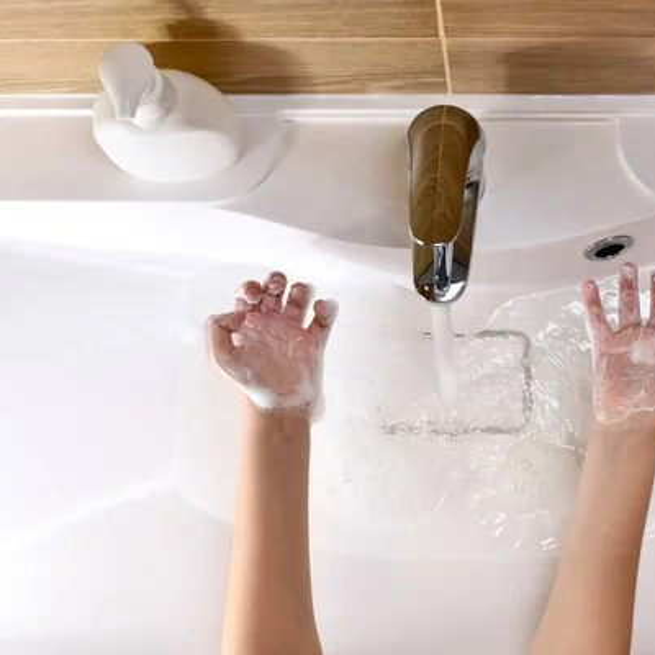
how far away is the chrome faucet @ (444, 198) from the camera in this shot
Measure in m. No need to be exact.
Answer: 0.90 m
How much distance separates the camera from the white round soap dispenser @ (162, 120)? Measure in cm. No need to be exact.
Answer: 96 cm
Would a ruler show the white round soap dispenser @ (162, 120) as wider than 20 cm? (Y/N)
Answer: N
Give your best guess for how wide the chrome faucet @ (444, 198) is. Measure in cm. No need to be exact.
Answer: 4 cm
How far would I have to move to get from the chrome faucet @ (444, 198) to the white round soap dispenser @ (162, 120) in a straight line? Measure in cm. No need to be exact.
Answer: 20 cm
